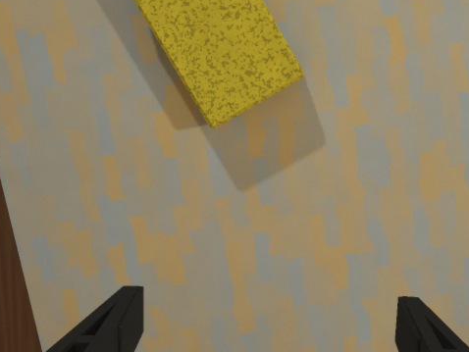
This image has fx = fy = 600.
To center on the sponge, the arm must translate left.
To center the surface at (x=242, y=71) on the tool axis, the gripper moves 19 millimeters to the left and 46 millimeters up.
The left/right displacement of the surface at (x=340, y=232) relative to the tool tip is 40 millimeters to the right.
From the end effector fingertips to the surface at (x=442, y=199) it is 248 millimeters.
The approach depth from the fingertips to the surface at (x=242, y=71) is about 197 millimeters.
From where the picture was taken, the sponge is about 333 millimeters away.
